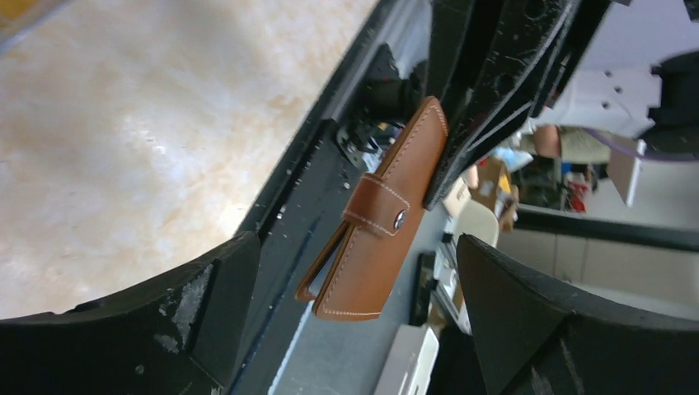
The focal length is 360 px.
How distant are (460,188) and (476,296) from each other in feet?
2.523

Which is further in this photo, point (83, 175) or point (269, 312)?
point (269, 312)

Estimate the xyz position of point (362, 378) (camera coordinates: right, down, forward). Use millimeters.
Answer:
(12, 307, 602)

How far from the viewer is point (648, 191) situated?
4.149 meters

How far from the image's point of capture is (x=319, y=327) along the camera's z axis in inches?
18.87

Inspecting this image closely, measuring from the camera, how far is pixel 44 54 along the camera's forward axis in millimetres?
214

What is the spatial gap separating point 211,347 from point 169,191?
0.225m

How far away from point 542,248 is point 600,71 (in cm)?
452.8

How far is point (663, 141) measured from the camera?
1.219 feet

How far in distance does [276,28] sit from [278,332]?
33.7 centimetres

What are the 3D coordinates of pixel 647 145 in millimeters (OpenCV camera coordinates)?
(323, -58, 389)

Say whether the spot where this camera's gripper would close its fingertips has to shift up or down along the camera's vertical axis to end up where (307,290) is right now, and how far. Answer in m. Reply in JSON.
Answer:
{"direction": "down", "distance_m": 0.023}

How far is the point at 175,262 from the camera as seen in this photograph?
301 millimetres

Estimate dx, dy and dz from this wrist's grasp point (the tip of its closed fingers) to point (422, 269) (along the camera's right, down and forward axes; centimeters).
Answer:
(14.3, 13.4, 61.2)

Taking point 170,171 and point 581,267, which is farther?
point 581,267

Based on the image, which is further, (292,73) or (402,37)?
(402,37)

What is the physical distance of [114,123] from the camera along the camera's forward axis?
0.823 feet

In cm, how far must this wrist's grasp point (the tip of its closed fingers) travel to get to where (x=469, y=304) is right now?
5.0

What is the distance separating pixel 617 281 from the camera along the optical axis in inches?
148.15

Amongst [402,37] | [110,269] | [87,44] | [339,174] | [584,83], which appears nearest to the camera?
[87,44]

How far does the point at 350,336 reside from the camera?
0.555 m

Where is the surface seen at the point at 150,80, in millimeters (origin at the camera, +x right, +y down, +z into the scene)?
(-156, -89, 268)

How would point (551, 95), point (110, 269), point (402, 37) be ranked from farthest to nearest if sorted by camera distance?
point (402, 37)
point (110, 269)
point (551, 95)

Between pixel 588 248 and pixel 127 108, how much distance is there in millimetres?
4863

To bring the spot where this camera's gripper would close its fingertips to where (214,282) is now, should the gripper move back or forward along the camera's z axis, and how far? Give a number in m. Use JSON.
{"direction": "back", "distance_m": 0.046}

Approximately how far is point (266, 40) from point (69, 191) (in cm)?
22.4

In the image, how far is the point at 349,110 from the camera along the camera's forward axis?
486 mm
